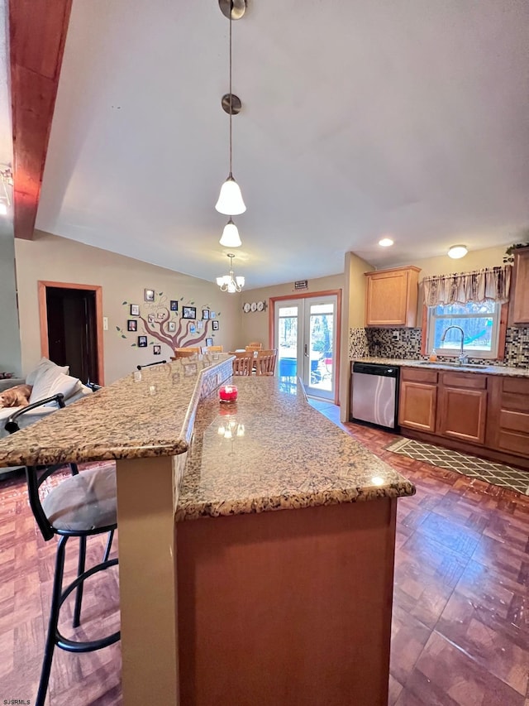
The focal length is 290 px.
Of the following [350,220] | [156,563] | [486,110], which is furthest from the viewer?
[350,220]

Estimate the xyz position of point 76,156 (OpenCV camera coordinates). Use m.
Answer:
(-1.52, -1.58, 2.33)

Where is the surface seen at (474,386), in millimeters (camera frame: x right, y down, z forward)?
(2087, 329, 2869)

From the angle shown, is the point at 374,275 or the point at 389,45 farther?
the point at 374,275

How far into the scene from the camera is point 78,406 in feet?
2.56

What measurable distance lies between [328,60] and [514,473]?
334cm

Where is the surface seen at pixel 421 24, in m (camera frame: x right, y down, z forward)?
(0.65, -1.36, 1.19)

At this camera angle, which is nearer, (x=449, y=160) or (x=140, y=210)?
(x=449, y=160)

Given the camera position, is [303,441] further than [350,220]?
No

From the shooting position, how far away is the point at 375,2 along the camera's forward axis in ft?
3.72

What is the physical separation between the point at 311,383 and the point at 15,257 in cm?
496

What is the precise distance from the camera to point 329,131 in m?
1.81

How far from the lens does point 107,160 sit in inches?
91.4

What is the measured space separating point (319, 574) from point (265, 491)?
260 mm

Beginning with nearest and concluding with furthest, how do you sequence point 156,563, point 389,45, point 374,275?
point 156,563, point 389,45, point 374,275

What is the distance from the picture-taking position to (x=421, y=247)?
3.36 meters

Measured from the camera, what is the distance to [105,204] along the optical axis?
3137mm

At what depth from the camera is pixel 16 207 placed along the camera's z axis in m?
3.06

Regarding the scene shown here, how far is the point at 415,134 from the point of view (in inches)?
68.6

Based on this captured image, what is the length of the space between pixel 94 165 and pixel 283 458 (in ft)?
9.38

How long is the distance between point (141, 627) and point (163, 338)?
5.19 meters

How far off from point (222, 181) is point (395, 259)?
2.53 meters

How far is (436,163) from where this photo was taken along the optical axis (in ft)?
6.42
